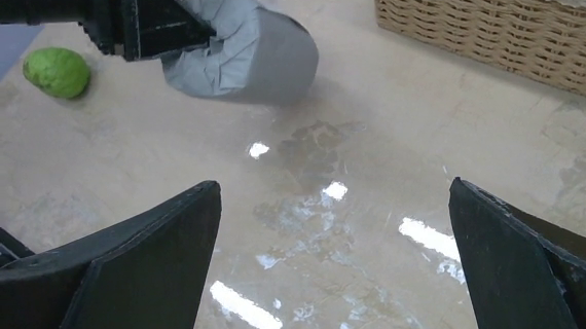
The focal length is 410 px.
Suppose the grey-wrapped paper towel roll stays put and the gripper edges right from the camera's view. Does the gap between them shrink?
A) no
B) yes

A)

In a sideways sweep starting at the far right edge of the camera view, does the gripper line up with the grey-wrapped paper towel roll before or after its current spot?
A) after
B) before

A)

